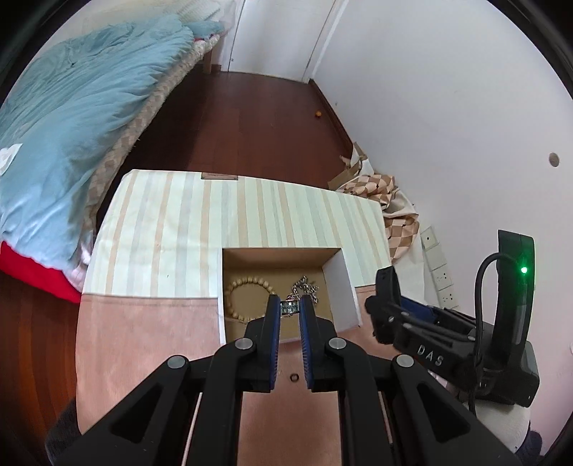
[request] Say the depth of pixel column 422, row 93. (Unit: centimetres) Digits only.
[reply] 70.7
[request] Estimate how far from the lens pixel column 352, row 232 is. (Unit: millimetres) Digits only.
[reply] 440
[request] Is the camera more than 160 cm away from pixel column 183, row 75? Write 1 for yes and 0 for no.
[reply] 0
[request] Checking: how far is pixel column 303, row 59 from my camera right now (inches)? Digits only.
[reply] 65.4
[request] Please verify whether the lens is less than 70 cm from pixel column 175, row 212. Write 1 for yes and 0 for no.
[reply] 1
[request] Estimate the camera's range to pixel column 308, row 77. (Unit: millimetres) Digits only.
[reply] 1874
